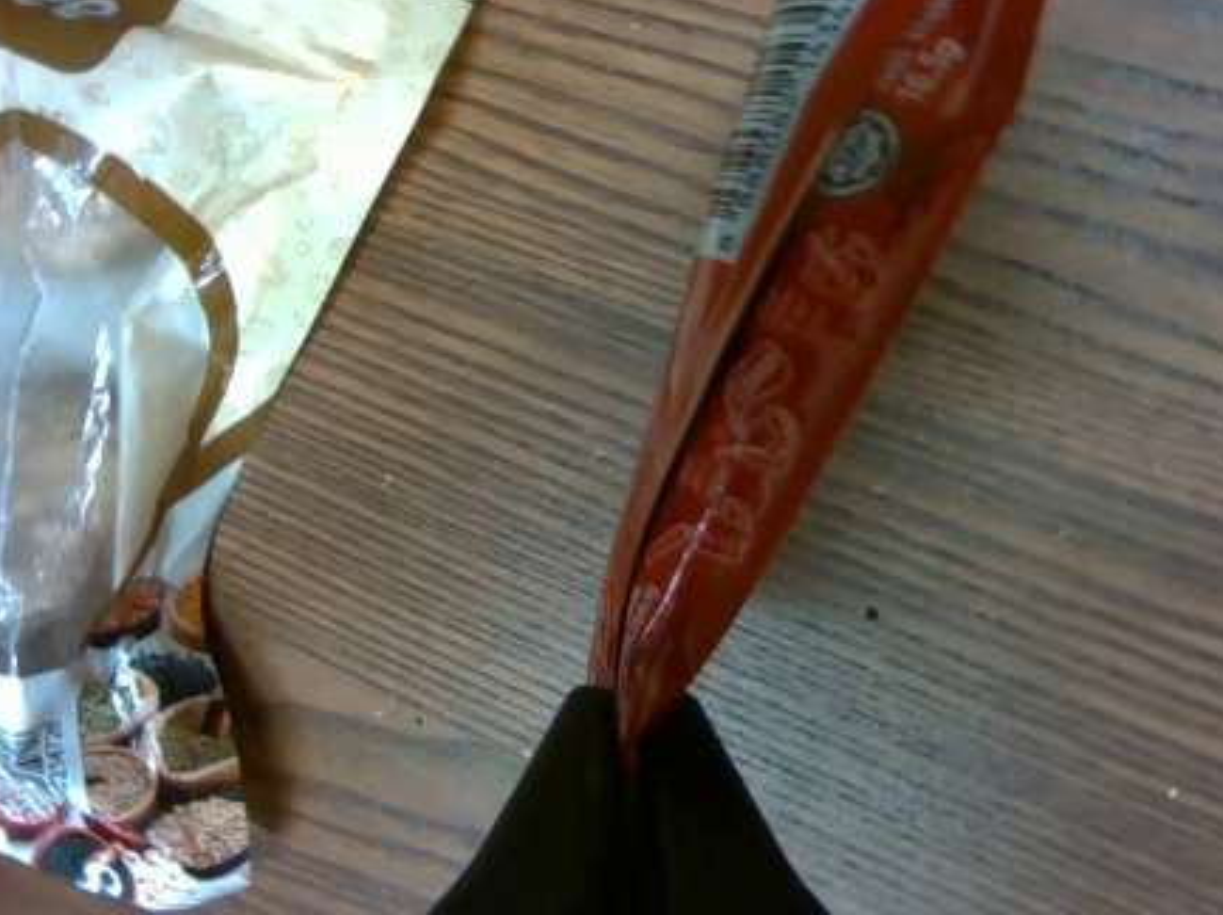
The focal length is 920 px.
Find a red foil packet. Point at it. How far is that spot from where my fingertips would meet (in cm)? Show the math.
Where the fingertips would meet: pixel (642, 739), depth ≈ 9.5 cm
Red foil packet: pixel (893, 66), depth ≈ 7.4 cm
Forward = object depth - fingertip depth = 7.4 - 9.5 = -2.1 cm
Right of the fingertips ≈ 2.0 cm
Down from the fingertips ≈ -6.2 cm
Straight-line distance = √(forward² + right² + down²) = √((-2.1)² + 2.0² + (-6.2)²) = 6.8 cm
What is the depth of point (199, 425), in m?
0.18
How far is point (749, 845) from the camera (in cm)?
6.2
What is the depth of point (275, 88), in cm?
14.8
